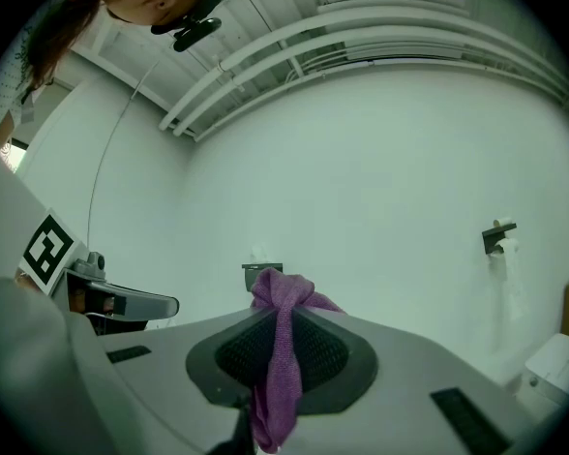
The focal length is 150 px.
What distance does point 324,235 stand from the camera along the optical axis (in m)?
0.641

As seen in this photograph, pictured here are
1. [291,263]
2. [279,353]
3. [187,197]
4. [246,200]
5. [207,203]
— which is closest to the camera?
[279,353]

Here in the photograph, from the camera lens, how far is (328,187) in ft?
2.253

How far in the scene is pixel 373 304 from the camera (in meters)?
0.485

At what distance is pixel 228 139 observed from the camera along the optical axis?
3.883ft

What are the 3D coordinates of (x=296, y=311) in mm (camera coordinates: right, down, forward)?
(9, 59, 94)

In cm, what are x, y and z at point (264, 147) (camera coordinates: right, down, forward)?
(-13.7, -55.6, 94.8)

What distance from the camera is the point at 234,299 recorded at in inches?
30.27

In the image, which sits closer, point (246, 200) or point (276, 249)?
point (276, 249)

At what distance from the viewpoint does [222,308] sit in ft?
2.605

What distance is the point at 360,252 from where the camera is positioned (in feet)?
1.835

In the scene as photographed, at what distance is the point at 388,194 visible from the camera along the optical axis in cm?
56.0

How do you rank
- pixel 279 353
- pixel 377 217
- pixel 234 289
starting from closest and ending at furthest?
pixel 279 353 → pixel 377 217 → pixel 234 289

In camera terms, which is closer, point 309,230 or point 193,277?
point 309,230

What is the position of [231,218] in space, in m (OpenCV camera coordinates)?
(-0.340, -0.061, 0.914)

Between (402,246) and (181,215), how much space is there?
164.5 cm

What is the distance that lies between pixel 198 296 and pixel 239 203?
28.74 inches

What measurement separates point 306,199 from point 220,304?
80.8 cm

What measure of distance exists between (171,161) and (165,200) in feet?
1.500

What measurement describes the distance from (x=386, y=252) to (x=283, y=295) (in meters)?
0.582

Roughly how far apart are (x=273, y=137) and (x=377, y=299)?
111.1 cm

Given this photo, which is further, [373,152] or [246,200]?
[246,200]

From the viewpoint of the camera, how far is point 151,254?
995mm
